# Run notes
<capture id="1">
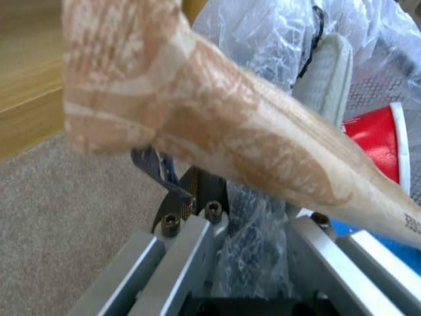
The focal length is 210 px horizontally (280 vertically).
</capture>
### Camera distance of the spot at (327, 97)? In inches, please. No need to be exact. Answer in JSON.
{"result_in": 4}

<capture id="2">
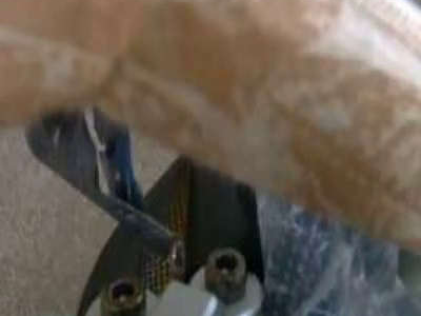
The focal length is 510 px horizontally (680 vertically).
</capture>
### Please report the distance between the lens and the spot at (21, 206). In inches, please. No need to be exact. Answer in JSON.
{"result_in": 18}

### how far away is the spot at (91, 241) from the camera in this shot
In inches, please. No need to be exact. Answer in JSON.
{"result_in": 18}

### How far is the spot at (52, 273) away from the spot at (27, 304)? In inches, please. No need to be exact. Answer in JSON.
{"result_in": 1}

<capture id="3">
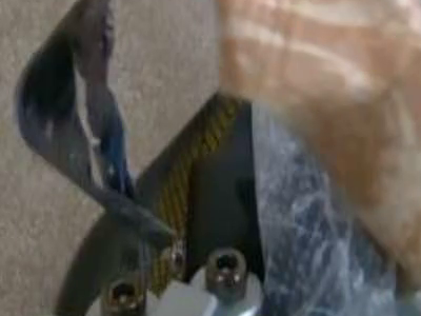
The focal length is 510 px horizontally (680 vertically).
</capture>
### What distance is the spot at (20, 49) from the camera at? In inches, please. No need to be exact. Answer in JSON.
{"result_in": 22}

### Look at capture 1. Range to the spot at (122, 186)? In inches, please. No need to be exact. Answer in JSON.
{"result_in": 18}

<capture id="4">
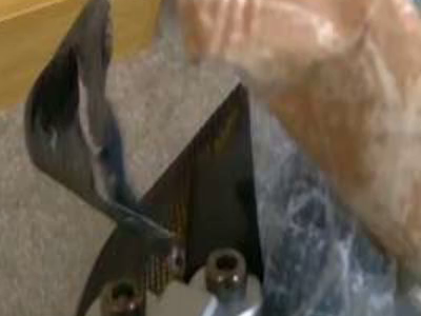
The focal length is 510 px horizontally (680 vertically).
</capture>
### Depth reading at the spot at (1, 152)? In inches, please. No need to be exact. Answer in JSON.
{"result_in": 18}

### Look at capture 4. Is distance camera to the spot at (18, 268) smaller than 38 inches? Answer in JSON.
{"result": true}

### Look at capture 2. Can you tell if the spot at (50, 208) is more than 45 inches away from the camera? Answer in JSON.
{"result": false}

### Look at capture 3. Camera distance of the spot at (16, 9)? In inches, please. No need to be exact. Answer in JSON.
{"result_in": 23}

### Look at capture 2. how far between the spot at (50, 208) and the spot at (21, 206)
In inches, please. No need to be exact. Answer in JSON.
{"result_in": 1}

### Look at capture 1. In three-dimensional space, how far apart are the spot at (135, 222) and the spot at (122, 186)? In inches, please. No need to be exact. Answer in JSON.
{"result_in": 3}

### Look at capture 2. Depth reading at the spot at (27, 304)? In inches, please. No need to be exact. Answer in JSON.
{"result_in": 16}

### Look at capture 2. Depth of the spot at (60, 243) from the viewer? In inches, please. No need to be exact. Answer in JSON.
{"result_in": 18}

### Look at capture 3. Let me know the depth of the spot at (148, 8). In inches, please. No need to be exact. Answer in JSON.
{"result_in": 27}

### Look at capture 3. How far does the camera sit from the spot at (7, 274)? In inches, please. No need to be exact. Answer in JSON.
{"result_in": 18}

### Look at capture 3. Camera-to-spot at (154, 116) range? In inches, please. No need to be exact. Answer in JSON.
{"result_in": 23}

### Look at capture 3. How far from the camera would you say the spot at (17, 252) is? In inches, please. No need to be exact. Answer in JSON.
{"result_in": 18}

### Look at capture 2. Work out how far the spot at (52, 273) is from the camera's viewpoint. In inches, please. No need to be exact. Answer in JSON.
{"result_in": 17}

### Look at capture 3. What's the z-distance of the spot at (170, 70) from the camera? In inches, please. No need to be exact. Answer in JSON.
{"result_in": 26}

